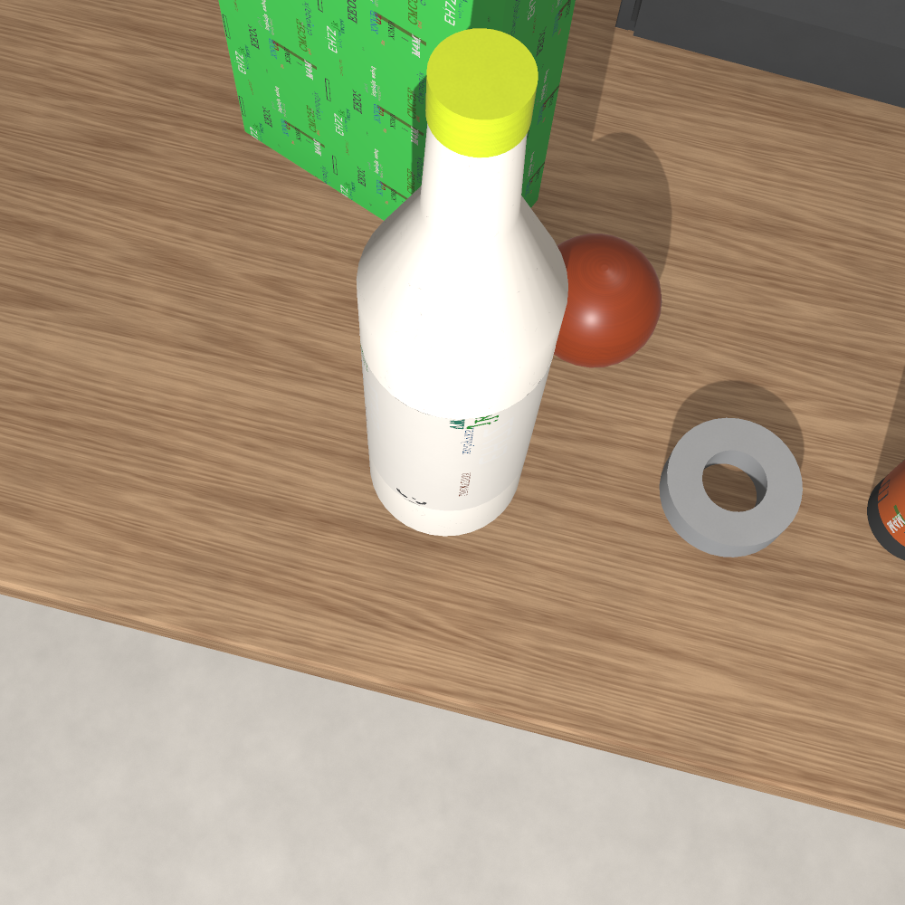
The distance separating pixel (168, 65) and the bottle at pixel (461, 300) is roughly 37.6 centimeters.
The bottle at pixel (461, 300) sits 39.1 centimeters from the camera.
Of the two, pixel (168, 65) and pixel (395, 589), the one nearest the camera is pixel (395, 589).
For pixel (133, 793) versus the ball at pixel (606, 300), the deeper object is pixel (133, 793).
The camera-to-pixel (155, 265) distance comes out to 63.7 centimeters.
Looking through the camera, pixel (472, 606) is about 57.8 centimeters away.
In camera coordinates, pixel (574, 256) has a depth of 57.7 centimeters.
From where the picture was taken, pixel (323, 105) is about 59.1 centimeters away.
